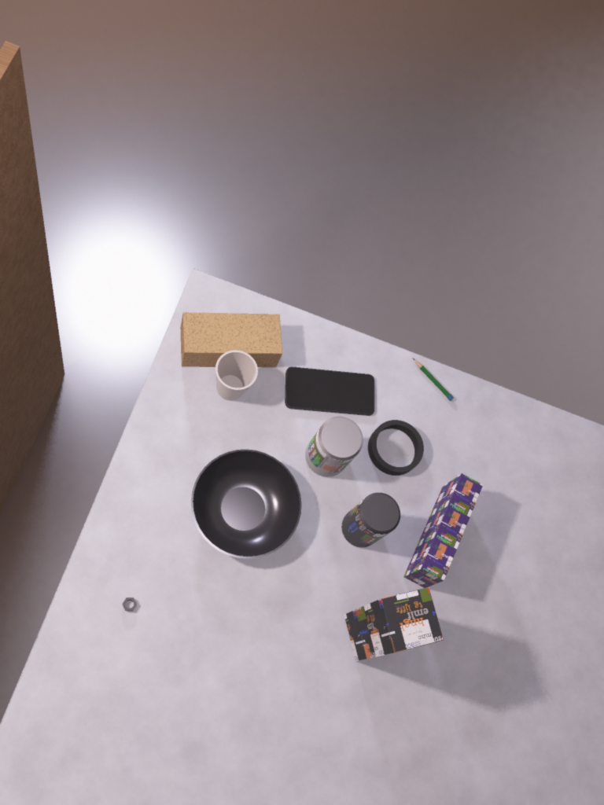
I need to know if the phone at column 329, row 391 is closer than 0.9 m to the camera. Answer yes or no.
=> no
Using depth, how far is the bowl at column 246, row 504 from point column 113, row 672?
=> 0.33 m
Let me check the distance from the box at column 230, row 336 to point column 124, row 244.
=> 1.13 m
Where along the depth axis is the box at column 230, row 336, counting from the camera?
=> 1.44 m
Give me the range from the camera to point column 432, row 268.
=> 2.63 m
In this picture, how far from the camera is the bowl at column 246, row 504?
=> 1.41 m
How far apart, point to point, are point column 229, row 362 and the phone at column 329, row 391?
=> 0.19 m
